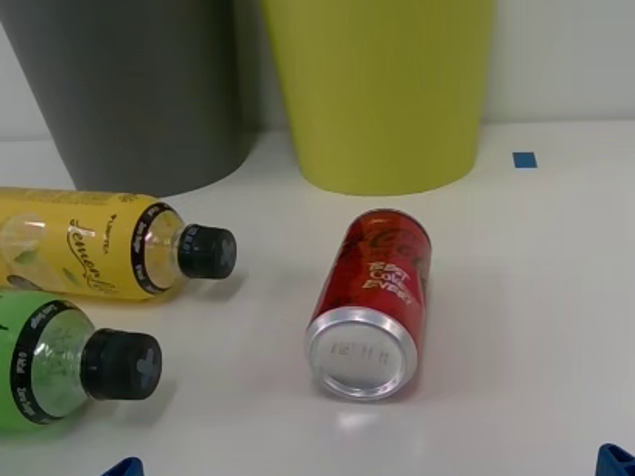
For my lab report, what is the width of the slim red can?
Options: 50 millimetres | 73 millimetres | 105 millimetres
50 millimetres
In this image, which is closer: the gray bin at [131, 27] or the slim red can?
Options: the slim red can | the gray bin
the slim red can
